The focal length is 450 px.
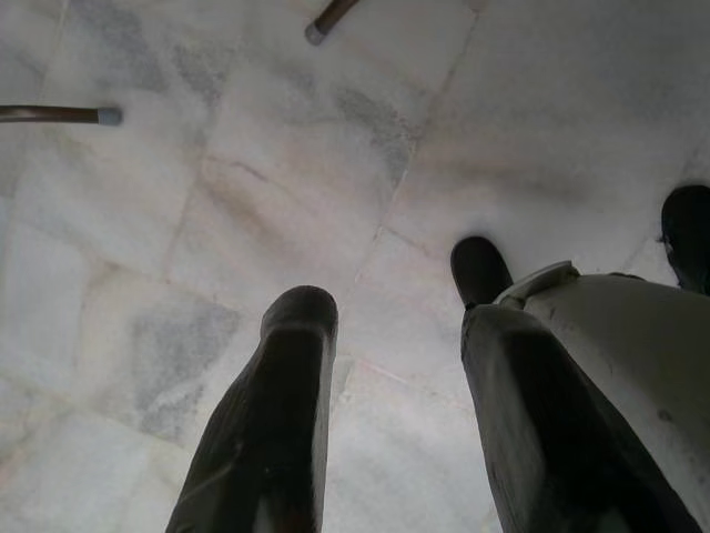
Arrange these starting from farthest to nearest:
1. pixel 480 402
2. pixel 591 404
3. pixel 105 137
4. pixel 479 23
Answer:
pixel 105 137
pixel 479 23
pixel 480 402
pixel 591 404

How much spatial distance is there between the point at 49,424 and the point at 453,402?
697mm

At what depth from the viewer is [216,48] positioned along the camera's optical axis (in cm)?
65.8

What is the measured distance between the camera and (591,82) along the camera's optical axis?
0.584 meters

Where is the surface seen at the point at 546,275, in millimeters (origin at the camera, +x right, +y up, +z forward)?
(118, -7, 282)

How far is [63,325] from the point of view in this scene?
0.754 meters

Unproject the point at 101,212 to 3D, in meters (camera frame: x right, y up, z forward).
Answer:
(-0.412, 0.084, 0.718)

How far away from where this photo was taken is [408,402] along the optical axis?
2.223ft

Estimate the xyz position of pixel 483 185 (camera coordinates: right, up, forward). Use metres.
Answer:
(0.171, 0.109, 0.620)

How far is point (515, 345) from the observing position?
0.075 m

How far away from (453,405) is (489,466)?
0.619 metres

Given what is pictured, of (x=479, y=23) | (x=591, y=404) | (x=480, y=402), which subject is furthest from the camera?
(x=479, y=23)

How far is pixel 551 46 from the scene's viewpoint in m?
0.587

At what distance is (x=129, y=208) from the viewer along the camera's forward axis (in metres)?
0.709

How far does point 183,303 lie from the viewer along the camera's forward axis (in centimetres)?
71.4

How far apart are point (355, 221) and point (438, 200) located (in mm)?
122

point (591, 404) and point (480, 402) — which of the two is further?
point (480, 402)

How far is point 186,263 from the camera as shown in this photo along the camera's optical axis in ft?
2.313

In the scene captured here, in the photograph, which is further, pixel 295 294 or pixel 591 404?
pixel 295 294

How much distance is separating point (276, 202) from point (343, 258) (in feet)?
0.423

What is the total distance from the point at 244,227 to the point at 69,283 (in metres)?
0.325

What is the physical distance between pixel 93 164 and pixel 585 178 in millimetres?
733

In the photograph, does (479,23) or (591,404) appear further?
(479,23)
